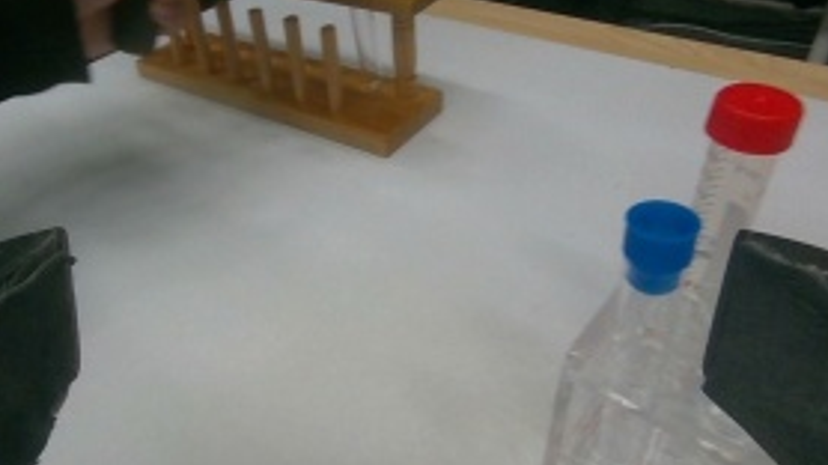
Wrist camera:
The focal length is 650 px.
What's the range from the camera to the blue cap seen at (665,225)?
Around 5.9 in.

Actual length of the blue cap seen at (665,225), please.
I'd guess 0.9 in.

